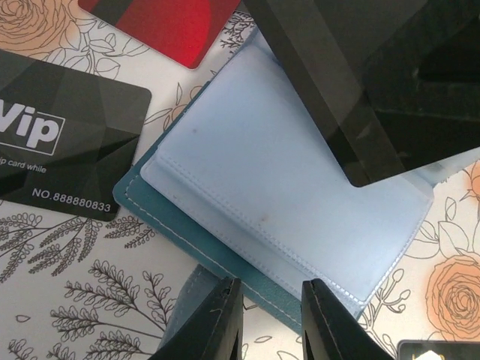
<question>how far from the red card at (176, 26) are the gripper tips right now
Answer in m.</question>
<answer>0.113 meters.</answer>
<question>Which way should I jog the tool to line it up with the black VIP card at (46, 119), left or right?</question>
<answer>Left.</answer>
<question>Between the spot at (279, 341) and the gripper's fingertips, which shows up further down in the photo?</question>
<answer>The spot at (279, 341).</answer>
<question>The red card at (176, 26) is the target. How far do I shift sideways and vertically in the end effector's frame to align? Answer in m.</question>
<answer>Left 0.041 meters; up 0.072 meters.</answer>
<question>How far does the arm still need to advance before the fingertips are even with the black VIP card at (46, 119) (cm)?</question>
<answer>4.5 centimeters.</answer>
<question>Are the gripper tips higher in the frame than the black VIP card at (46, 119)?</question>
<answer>No.</answer>
